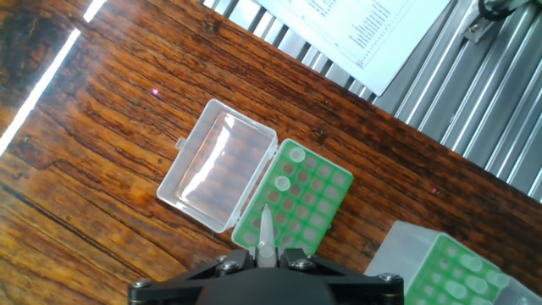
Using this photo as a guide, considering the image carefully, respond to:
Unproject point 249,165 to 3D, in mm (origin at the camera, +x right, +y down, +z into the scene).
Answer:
(-31, 21, 489)

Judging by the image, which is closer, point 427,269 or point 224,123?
point 427,269

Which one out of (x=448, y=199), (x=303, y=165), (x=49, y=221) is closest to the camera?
(x=303, y=165)

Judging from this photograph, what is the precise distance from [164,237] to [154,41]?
270mm

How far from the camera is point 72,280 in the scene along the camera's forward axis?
51.0 cm

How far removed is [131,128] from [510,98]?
1.822 feet

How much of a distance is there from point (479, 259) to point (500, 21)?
346 mm

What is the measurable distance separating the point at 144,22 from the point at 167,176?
23.6cm

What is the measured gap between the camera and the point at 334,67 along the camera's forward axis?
553mm

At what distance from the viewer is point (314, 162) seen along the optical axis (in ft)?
1.34

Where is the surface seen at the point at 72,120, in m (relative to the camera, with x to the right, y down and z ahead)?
(-0.270, -0.038, 0.515)

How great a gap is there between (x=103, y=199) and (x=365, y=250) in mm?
369

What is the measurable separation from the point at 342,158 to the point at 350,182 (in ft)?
0.45

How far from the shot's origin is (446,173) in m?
0.56

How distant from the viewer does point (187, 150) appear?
0.44m

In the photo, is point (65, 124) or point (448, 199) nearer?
point (65, 124)

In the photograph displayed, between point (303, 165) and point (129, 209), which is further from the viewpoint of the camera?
point (129, 209)

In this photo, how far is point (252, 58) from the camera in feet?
1.77

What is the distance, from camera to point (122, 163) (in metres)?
0.52

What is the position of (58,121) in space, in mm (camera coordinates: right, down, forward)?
(-288, -37, 513)

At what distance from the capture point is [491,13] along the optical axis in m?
0.54

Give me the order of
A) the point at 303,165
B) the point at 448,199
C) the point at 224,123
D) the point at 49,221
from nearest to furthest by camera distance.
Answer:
the point at 303,165
the point at 224,123
the point at 49,221
the point at 448,199

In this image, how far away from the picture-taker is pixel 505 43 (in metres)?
0.58
